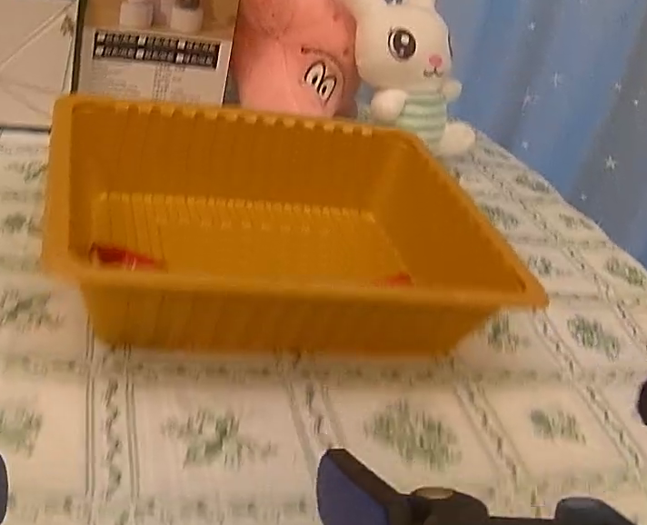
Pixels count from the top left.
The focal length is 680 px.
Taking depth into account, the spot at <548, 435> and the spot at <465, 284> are 10.9 cm apart.
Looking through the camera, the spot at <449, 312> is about 36.5 cm away.
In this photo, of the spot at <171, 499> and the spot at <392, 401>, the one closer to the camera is the spot at <171, 499>.
